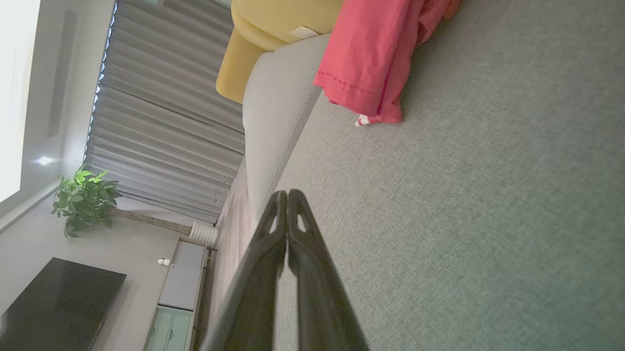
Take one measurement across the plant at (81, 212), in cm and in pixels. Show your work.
Actual size: about 78.0 cm
Edges: (75, 237), (93, 174)
Size in pixels = sqrt((93 - 75)^2 + (237 - 174)^2) = 66 px
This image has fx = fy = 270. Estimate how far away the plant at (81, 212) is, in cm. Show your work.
Depth = focal length * actual size / size in pixels = 270 * 78.0 / 66 = 319.1 cm
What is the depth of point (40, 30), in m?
2.528
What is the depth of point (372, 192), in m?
0.213
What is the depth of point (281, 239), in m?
0.079
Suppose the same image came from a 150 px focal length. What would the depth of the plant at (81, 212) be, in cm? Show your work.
Depth = focal length * actual size / size in pixels = 150 * 78.0 / 66 = 177.3 cm
